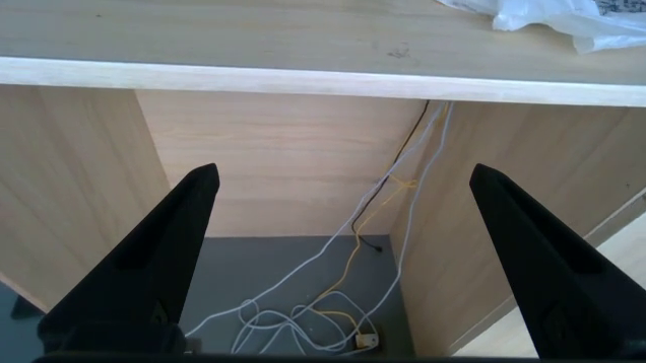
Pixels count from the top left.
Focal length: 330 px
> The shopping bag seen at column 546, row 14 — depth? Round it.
11 in
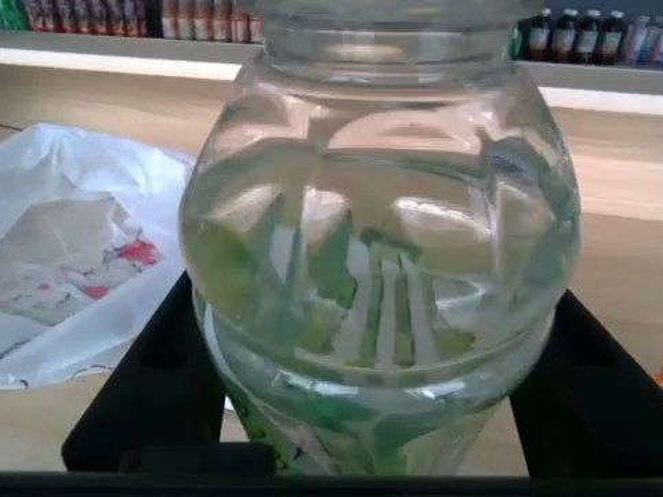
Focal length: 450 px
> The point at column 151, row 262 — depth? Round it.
18 in
